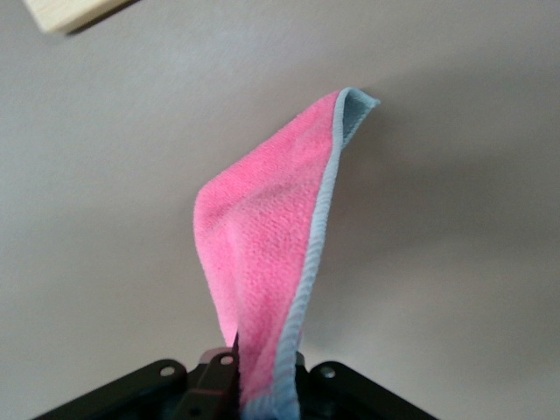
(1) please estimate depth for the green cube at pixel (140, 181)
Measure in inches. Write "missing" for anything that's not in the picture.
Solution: missing
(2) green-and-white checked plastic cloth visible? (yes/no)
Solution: No.
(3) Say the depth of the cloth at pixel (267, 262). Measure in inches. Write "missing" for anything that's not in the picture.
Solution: 5.3 inches.
